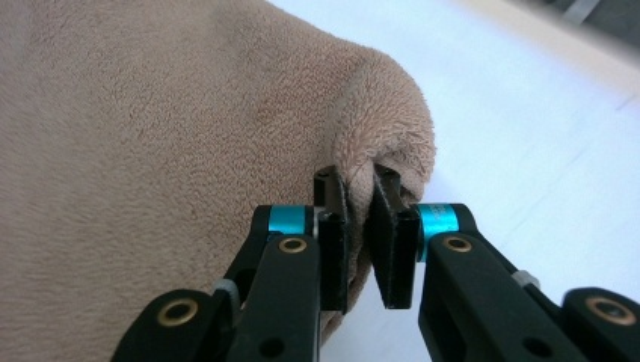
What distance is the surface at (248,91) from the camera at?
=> 182mm.
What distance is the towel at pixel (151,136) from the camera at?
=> 189mm.
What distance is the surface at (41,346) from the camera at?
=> 137mm.
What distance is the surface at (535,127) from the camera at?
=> 208mm.
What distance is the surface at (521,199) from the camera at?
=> 184mm.
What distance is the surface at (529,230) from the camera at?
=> 175mm.
